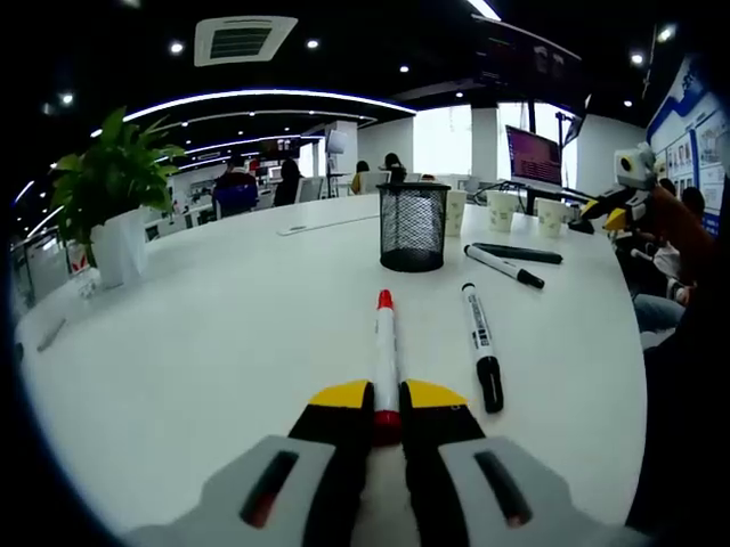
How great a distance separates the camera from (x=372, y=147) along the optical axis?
5.778 metres

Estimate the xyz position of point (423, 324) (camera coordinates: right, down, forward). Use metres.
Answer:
(0.034, 0.037, 0.183)

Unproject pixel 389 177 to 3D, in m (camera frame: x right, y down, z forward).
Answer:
(0.133, -1.376, 3.142)

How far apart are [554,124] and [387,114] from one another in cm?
396.1

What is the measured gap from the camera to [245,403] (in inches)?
4.27

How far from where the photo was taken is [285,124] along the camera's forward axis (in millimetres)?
5285

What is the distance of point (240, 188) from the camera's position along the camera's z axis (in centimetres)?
204.7

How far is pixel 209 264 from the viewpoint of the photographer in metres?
0.323

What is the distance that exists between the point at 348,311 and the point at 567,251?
42.4 cm

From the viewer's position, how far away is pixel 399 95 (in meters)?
4.020

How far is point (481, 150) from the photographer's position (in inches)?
159.21

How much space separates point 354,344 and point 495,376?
9.5 centimetres

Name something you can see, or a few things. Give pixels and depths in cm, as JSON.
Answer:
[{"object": "red-capped marker", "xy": [384, 353], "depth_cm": 14.0}]

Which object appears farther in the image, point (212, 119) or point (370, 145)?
point (370, 145)

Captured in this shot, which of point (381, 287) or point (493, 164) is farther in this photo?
point (493, 164)

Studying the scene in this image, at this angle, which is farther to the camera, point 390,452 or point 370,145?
point 370,145

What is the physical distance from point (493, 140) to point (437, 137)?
135.6 centimetres

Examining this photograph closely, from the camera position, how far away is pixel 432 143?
4791mm
